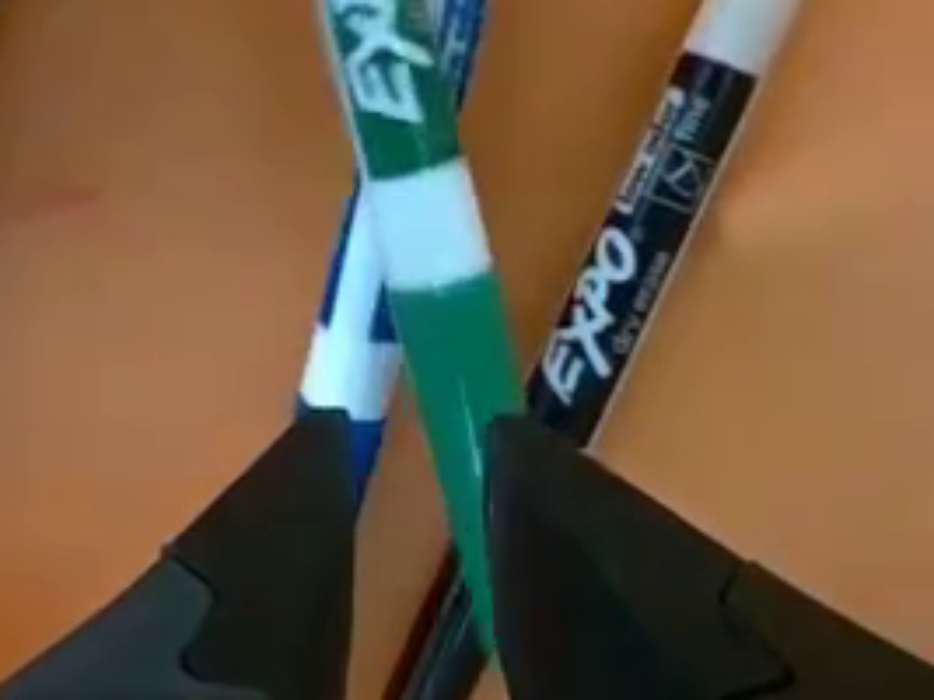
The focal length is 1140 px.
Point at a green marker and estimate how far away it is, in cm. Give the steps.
Position in the image: (379, 131)
Endpoints: (354, 142), (456, 117)
Apparent size = √((456 − 354)² + (142 − 117)²) = 105 px
Physical size ≈ 1.0 cm
Depth = focal length × physical size / apparent size = 1140 × 1.0 / 105 = 10.9 cm
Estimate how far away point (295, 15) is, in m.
0.134
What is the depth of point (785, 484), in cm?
15.1
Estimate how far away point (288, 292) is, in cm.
14.3
